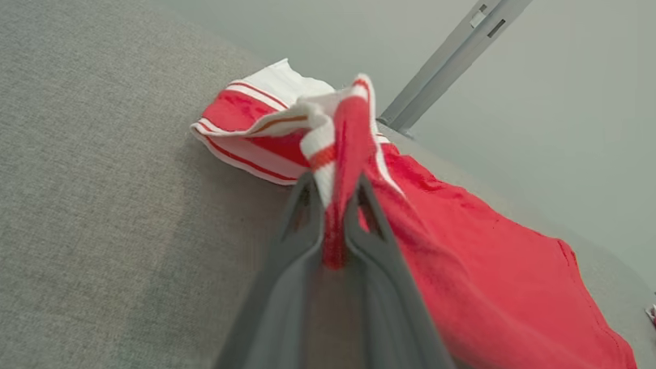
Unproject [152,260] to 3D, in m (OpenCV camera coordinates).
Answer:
(-0.082, 0.036, 0.184)

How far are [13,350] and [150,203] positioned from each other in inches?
3.31

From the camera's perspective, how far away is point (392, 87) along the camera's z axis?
72.7 cm

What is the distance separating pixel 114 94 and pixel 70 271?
11.9 cm

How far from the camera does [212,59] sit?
324 mm

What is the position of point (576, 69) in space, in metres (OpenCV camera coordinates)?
(0.455, -0.211, 0.713)

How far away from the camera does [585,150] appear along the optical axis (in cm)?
83.2

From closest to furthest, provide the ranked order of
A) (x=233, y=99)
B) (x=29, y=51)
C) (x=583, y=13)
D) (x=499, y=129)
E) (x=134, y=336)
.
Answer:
1. (x=134, y=336)
2. (x=29, y=51)
3. (x=233, y=99)
4. (x=583, y=13)
5. (x=499, y=129)

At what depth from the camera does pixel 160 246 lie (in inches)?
7.52

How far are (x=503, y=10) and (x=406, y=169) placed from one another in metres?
0.45

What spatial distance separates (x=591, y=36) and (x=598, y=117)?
0.18 meters

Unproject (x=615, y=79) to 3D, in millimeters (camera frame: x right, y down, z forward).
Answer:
(535, -195, 726)

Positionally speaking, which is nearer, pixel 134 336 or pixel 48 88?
pixel 134 336

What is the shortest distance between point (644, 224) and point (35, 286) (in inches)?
47.93

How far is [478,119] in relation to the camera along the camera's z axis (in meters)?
0.78

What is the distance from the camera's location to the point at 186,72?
29.0cm

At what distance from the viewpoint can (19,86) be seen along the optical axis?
0.660 ft

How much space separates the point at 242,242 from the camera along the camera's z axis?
21.8 cm

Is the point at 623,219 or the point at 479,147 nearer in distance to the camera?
the point at 479,147

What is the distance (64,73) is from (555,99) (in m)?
0.80

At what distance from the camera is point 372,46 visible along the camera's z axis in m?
0.67

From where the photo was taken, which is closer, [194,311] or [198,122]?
[194,311]

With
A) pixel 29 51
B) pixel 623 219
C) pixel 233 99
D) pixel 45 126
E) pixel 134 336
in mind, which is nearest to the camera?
pixel 134 336
